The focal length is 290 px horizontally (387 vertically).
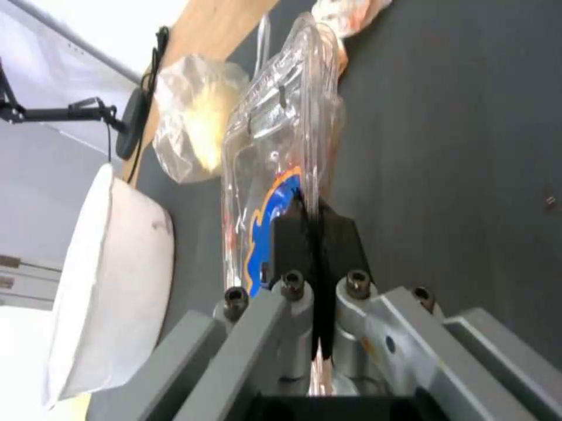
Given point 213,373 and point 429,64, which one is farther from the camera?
point 429,64

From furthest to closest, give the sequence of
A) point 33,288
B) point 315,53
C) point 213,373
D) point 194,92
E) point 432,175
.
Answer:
point 33,288
point 194,92
point 432,175
point 315,53
point 213,373

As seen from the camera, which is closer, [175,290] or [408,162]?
[408,162]

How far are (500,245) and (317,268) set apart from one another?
0.092m

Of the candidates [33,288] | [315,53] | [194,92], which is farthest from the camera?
[33,288]

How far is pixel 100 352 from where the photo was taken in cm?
29.1

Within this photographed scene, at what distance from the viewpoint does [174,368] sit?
65 mm

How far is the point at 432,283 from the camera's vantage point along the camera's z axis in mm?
148

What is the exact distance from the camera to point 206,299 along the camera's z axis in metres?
0.299

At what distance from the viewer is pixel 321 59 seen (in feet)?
0.452

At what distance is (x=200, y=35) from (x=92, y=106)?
14.71 inches

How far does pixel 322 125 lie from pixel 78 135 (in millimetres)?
1217

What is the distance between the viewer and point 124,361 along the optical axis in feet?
1.029

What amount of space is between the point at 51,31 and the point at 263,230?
88.2cm

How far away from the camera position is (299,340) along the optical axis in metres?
0.088

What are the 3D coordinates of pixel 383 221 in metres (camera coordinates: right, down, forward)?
(0.063, 0.006, 0.175)

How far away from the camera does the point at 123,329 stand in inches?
11.96

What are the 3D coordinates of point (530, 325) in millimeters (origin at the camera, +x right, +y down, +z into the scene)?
(104, 37, 118)

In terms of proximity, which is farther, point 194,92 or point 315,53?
point 194,92

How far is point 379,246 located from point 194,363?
132 mm

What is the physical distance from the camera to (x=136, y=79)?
886 mm

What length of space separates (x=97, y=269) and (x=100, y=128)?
0.907 m

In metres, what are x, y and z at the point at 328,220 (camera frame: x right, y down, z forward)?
(0.020, 0.004, 0.124)
